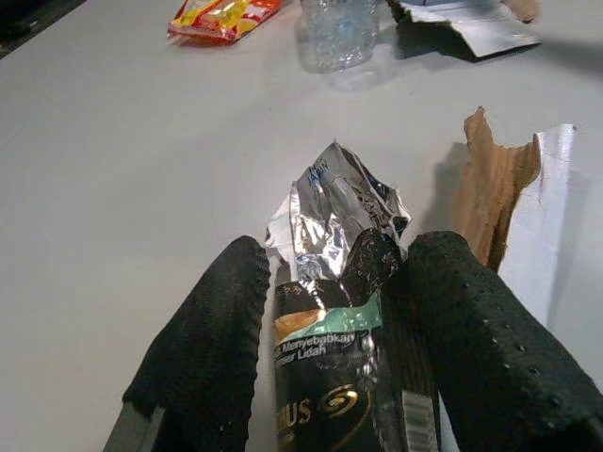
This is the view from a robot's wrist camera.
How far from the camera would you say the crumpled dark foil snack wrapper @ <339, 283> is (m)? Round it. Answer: Estimated at 0.10 m.
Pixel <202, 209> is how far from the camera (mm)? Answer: Approximately 230 mm.
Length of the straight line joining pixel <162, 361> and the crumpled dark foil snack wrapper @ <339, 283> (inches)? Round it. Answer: The distance is about 2 in.
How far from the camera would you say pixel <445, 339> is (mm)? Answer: About 76 mm.
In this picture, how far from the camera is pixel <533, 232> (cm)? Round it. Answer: I'd estimate 14 cm.
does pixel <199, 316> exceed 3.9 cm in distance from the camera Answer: yes
